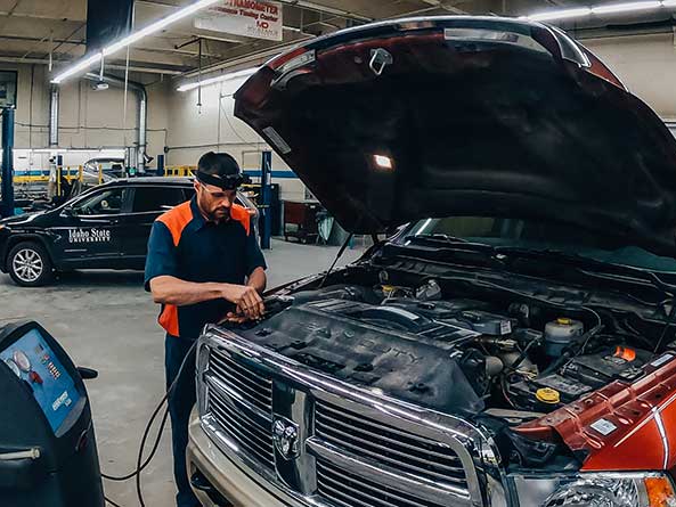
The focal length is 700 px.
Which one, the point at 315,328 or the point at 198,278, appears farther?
the point at 198,278

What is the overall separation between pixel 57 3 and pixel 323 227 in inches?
238

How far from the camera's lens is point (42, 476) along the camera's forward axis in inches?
75.3

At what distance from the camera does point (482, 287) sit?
243 centimetres

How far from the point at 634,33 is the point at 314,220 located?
6455mm

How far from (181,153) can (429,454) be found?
65.5 feet

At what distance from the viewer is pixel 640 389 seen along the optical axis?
5.24 ft

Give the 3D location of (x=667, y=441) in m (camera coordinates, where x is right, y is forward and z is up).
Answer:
(0.72, 1.51, -0.41)

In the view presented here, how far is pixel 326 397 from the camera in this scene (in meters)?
1.65

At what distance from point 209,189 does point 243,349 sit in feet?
2.70

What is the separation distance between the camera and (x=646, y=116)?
1748mm

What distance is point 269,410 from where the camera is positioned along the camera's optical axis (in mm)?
1853

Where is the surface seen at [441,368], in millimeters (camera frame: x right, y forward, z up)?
(252, 1683, -279)

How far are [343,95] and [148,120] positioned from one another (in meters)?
20.1

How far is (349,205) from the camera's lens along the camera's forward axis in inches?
117

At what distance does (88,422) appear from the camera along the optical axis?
2.17 metres

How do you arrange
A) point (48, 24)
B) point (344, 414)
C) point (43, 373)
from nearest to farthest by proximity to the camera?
point (344, 414)
point (43, 373)
point (48, 24)

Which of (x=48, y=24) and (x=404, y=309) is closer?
(x=404, y=309)

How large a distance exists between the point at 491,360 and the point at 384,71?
92 centimetres

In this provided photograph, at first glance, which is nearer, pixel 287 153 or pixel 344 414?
pixel 344 414

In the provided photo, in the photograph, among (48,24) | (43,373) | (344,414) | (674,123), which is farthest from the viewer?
(48,24)

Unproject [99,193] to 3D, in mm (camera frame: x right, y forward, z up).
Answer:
(-2876, 8490, 730)

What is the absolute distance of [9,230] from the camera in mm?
8494
